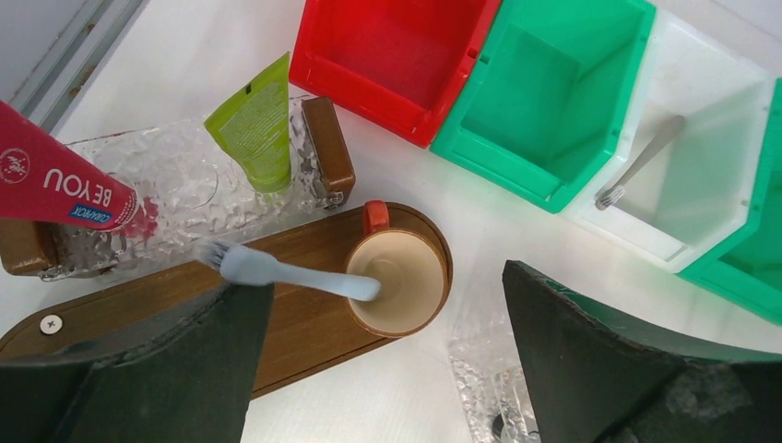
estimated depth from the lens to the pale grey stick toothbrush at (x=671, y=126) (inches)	15.2
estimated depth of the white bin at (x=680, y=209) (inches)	13.9
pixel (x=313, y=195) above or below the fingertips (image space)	above
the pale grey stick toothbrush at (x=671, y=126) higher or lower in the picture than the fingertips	higher
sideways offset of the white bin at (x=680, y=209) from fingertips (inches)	10.2 right
